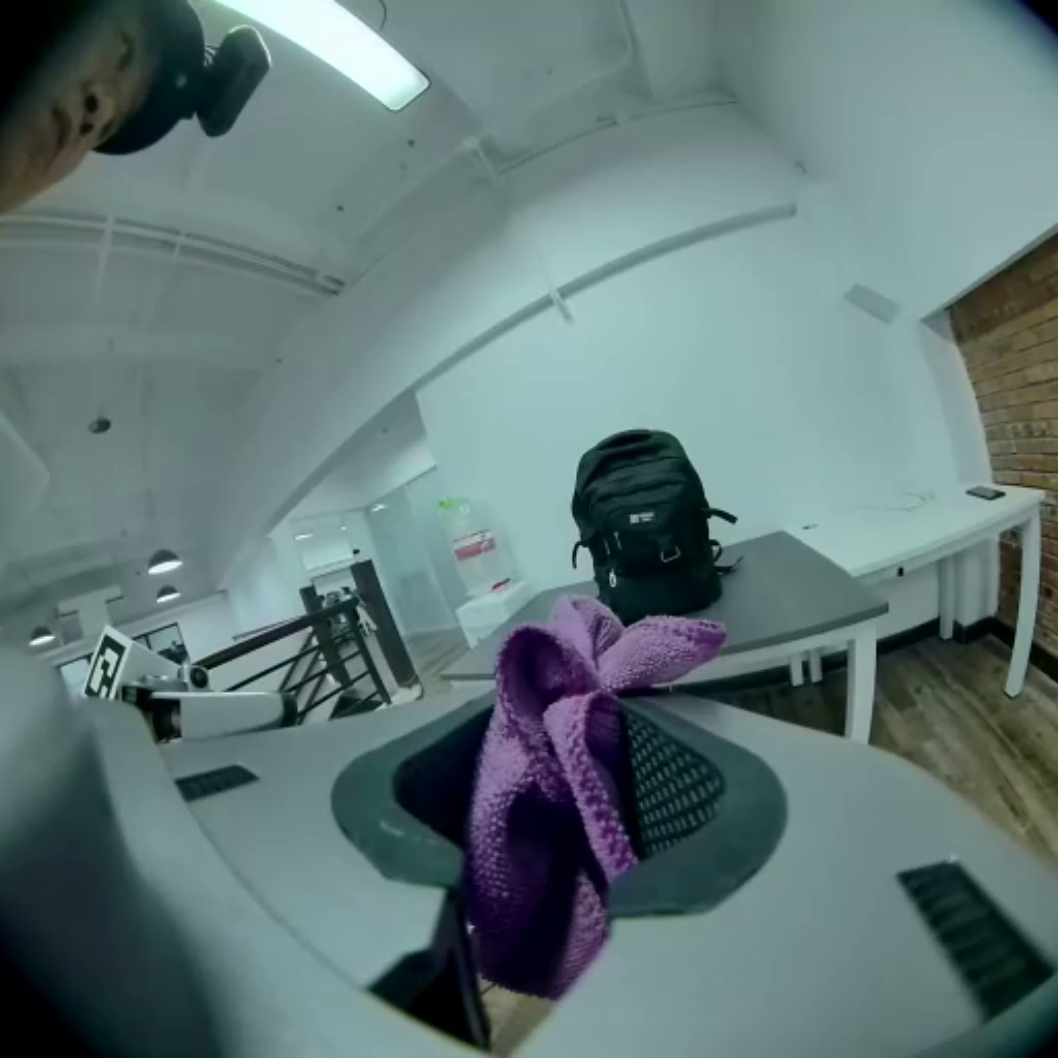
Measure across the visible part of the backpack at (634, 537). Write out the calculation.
Real size: about 35.9 cm
Edge pixels: (595, 567), (701, 488)
Size in the image = sqrt((701 - 595)^2 + (567 - 488)^2) = 132 px
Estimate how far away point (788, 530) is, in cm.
112.6
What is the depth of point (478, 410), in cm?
160.5
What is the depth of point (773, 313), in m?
1.012
